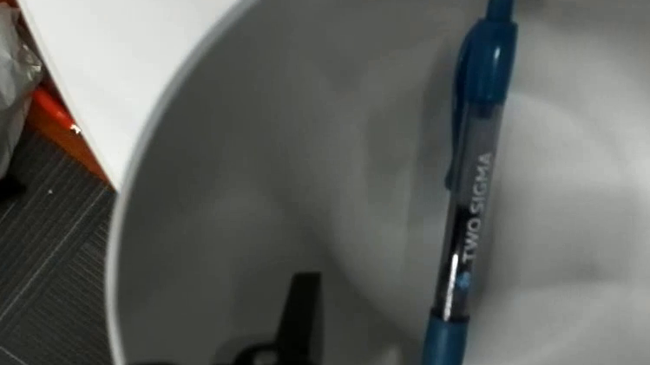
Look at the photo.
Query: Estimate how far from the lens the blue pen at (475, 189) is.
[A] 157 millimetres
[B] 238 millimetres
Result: A
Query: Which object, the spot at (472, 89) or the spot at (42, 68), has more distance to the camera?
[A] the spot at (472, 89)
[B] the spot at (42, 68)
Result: B
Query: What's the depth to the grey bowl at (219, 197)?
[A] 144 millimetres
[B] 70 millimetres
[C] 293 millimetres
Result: A
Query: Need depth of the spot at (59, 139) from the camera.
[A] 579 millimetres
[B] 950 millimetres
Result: B
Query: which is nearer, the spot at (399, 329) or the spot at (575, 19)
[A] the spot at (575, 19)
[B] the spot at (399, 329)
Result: A
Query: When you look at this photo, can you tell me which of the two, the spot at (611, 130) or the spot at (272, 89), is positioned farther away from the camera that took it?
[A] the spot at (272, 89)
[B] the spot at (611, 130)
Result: B
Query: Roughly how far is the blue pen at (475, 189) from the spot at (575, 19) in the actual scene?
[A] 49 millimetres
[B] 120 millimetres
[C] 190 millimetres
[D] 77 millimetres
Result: A
